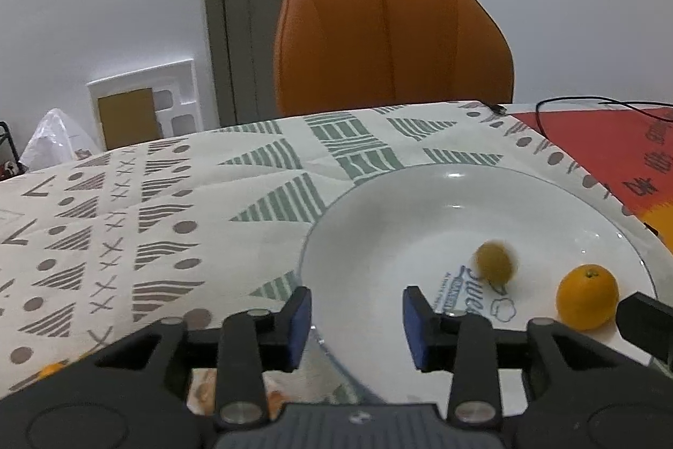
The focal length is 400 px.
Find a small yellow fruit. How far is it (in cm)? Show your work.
Pixel: (495, 265)
Endpoints: (478, 272), (509, 255)
Span in the image = √((509 - 478)² + (272 - 255)²) = 35 px
Real span ≈ 2.1 cm
Depth = focal length · real span / span in the image = 400 · 2.1 / 35 = 24.0 cm
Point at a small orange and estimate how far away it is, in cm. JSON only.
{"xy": [587, 294], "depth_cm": 18.7}
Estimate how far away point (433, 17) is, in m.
0.69
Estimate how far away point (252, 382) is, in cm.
6.9
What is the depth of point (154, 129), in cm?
143.3
